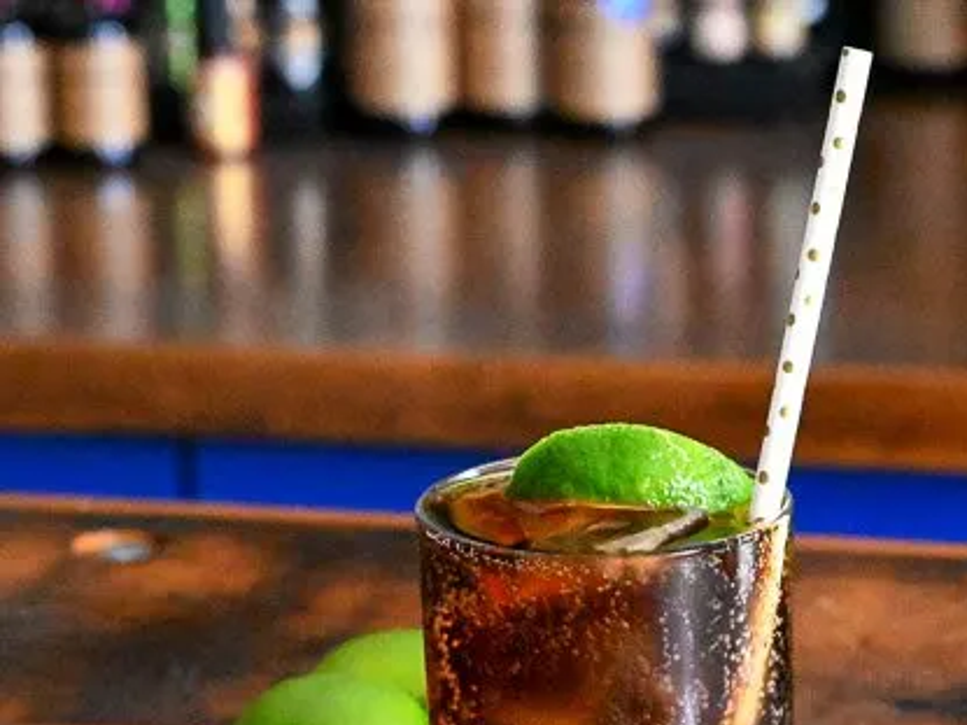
### Determine the physical width of the polka dot straw at 812,280.
6 mm

### How far is the polka dot straw at 812,280 located from the paper straw at 770,509?
A. 47 mm
B. 31 mm
A

### At what distance from the camera does the polka dot straw at 812,280 appear?
A. 1807 mm
B. 3469 mm
C. 941 mm
C

